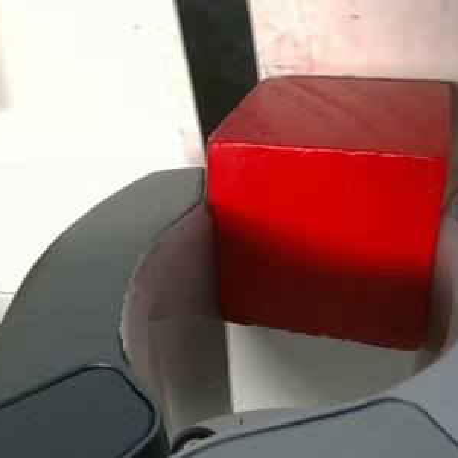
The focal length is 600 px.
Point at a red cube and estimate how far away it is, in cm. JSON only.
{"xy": [327, 168], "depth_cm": 10.0}
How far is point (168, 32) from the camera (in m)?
0.14
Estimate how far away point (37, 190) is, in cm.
18.5
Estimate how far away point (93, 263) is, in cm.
9.1
